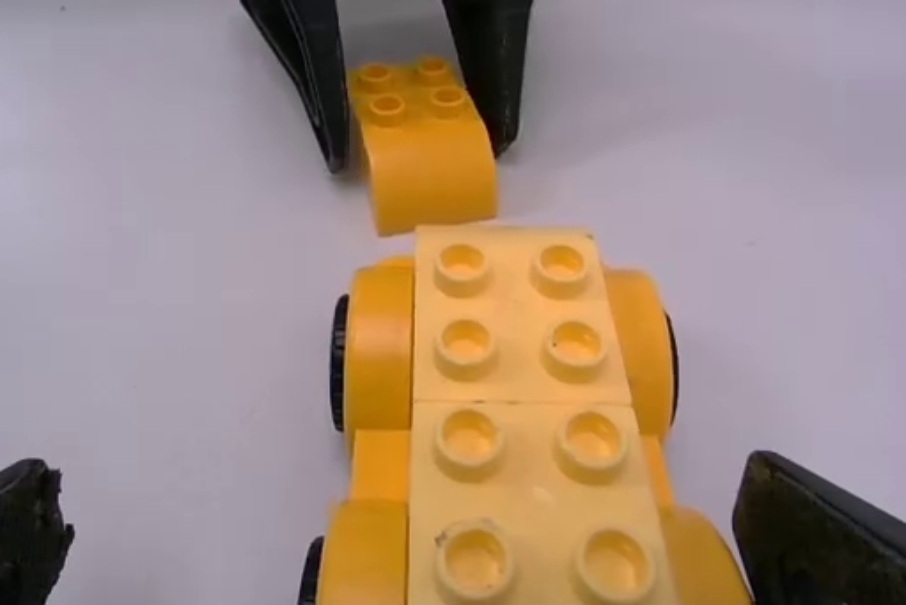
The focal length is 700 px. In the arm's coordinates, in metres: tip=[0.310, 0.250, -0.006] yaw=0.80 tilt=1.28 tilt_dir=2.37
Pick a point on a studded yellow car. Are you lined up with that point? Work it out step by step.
Studded yellow car: at (525, 508)
Spot straight below the gripper: (399, 495)
Offset right in the image ≈ 0.015 m
Offset up in the image ≈ -0.004 m
Image right, in the arm's axes = (cos(yaw), sin(yaw)) = (cos(0.80), sin(0.80)) = (0.697, 0.717)
Image up, in the arm's axes = (-sin(yaw), cos(yaw)) = (-0.717, 0.697)
Move = offset right · image right + offset up · image up = 0.015 · (0.697, 0.717) + (-0.004) · (-0.717, 0.697) = (0.013, 0.008) m
New position = tip + move = (0.310, 0.250) + (0.013, 0.008) = (0.323, 0.258) m
Distance to move = √(0.013² + 0.008²) = 0.015 m
Lined up (within 0.02 m)? 0.015 < 0.02, so yes
